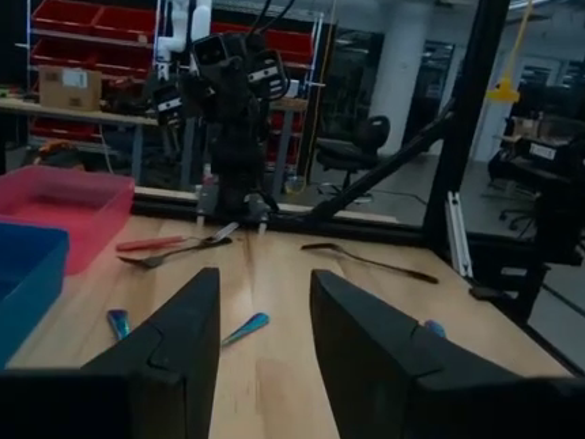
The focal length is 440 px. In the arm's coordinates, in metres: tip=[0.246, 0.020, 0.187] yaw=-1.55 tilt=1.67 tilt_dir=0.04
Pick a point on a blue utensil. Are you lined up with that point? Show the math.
Blue utensil: pixel (257, 321)
Where the gripper would land, going straight down: below the picture
Error right in the picture ≈ 0.034 m
Error up in the picture ≈ 0.331 m
Picture right, in the arm's axes = (cos(yaw), sin(yaw)) = (cos(-1.55), sin(-1.55)) = (0.021, -1.000)
Picture up, in the arm's axes = (-sin(yaw), cos(yaw)) = (1.000, 0.021)
Move = error right · picture right + error up · picture up = 0.034 · (0.021, -1.000) + 0.331 · (1.000, 0.021) = (0.332, -0.027) m
Target = tip + move = (0.246, 0.020) + (0.332, -0.027) = (0.578, -0.007) m
Distance to move = √(0.332² + (-0.027)²) = 0.333 m
Lined up (within 0.02 m)? 0.333 ≥ 0.02, so no
